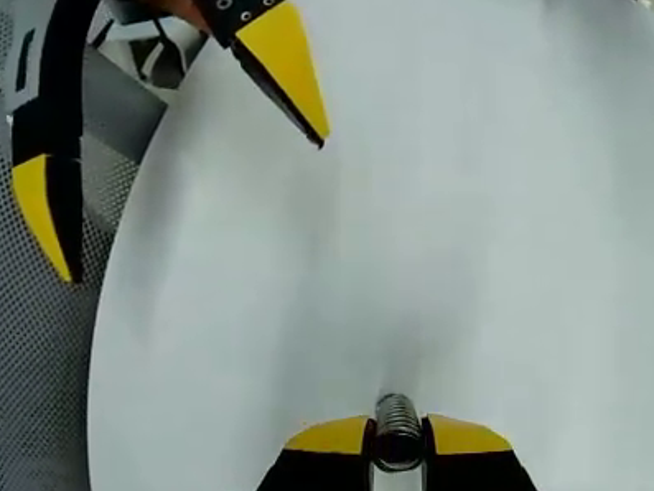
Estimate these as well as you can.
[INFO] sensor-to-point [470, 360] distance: 5.5 inches
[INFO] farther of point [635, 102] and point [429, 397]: point [635, 102]
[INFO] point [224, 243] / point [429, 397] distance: 4.8 inches
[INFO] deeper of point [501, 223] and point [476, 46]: point [476, 46]
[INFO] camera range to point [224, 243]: 6.8 inches
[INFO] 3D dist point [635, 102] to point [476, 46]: 5.1 inches
